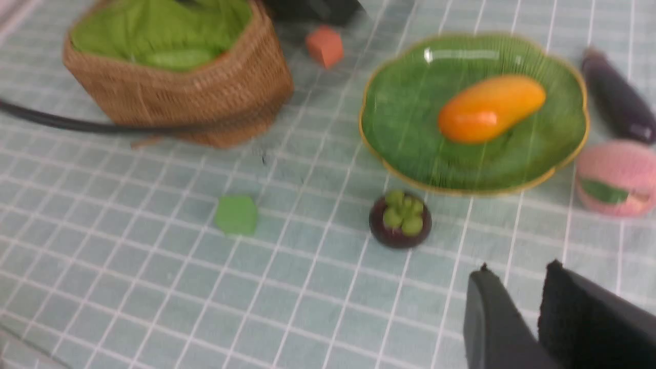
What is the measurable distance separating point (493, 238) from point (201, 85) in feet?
1.16

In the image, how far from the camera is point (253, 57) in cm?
53.2

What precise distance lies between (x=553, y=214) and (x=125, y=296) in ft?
1.54

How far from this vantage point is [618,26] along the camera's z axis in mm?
608

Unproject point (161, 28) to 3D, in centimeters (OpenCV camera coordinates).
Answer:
(-25.6, -23.8, 67.8)

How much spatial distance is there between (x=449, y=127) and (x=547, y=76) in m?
0.14

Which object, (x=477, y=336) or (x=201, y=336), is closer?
(x=477, y=336)

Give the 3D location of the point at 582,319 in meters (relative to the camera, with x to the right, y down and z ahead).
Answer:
(0.047, 0.024, 0.090)

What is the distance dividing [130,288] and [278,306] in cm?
17.6

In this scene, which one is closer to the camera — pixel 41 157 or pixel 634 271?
pixel 634 271

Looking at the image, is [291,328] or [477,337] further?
[291,328]

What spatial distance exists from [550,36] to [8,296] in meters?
0.75

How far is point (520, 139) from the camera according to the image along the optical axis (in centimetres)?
53.9

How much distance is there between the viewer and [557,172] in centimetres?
50.7

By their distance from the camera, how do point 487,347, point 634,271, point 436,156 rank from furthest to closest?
point 436,156, point 634,271, point 487,347

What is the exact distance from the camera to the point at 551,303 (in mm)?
105

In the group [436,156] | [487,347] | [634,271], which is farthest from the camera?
[436,156]

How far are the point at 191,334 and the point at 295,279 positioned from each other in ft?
0.40

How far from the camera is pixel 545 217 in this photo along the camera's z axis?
18.99 inches

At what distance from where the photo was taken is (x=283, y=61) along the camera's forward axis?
0.60m

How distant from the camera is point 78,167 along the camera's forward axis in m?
0.64

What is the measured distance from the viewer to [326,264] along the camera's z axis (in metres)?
0.50

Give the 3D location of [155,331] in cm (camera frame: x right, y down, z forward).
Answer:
(-19.3, 14.7, 49.3)
